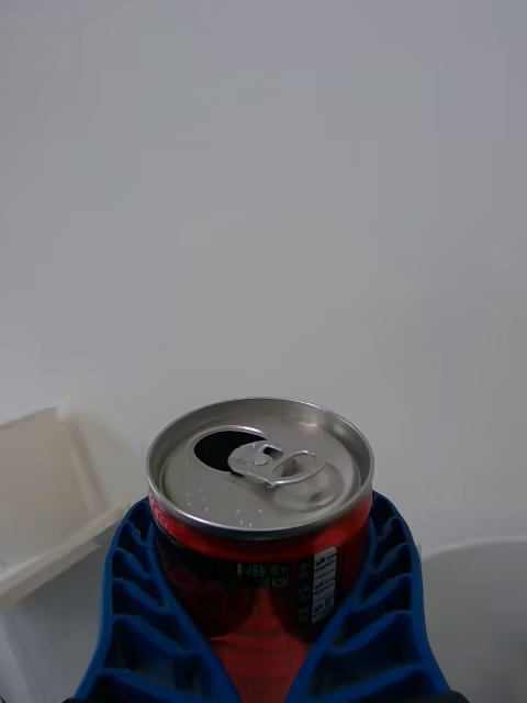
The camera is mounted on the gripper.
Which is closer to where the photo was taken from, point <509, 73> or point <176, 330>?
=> Point <509, 73>.
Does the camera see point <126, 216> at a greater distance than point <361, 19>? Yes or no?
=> Yes.
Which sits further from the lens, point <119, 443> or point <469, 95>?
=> Point <119, 443>.
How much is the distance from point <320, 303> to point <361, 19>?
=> Approximately 25.0 cm.
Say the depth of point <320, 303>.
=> Approximately 43.9 cm.
